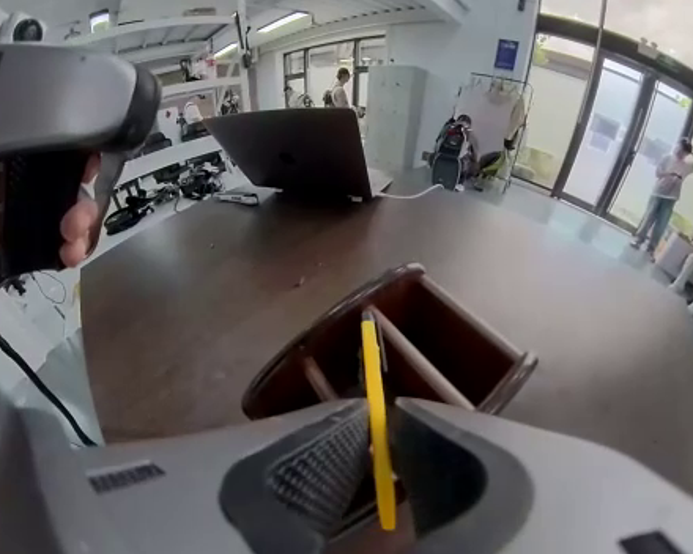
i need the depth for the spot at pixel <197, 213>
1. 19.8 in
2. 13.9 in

1

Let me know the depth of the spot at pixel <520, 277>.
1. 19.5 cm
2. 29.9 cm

2

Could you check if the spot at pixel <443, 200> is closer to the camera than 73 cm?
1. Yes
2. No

1

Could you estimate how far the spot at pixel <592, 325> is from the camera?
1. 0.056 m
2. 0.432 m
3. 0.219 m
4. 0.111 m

3

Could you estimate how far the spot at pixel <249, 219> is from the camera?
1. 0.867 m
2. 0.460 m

2

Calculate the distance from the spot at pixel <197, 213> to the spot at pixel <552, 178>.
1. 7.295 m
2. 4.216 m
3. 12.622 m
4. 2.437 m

2

